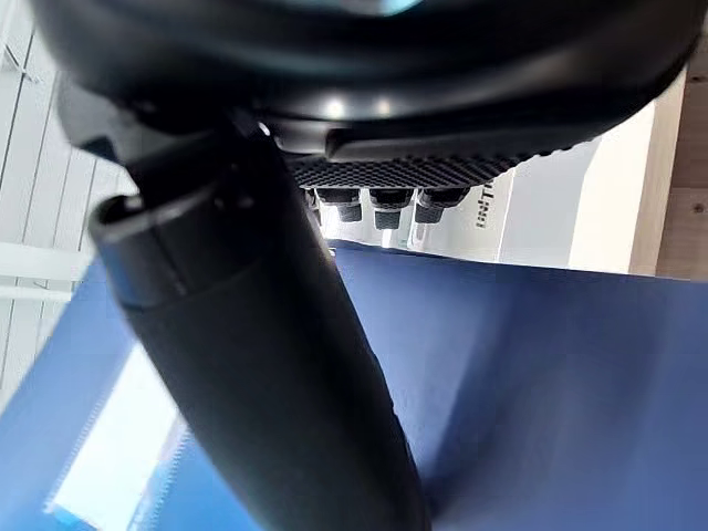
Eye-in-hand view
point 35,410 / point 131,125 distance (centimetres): 23.8
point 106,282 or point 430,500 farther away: point 106,282
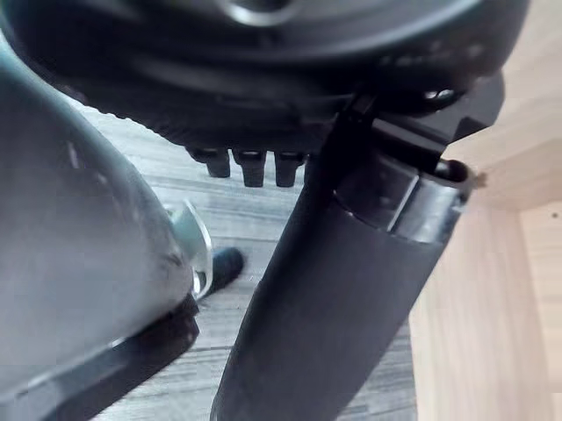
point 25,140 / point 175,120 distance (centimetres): 4.9
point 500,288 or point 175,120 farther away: point 500,288
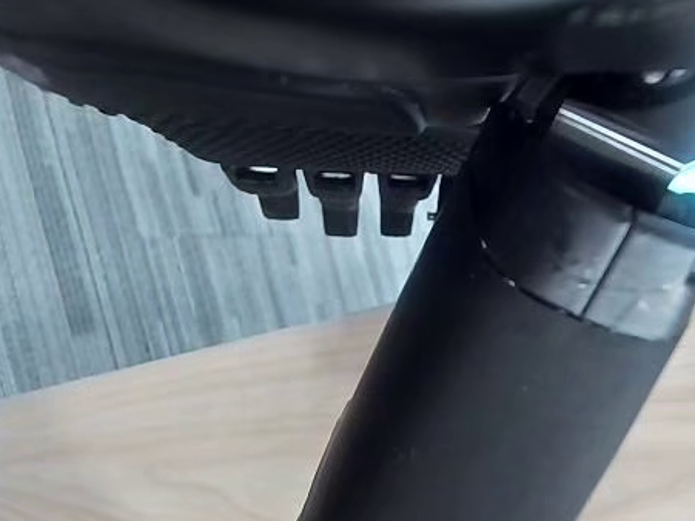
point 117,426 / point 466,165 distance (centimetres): 39.8
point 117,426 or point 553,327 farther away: point 117,426
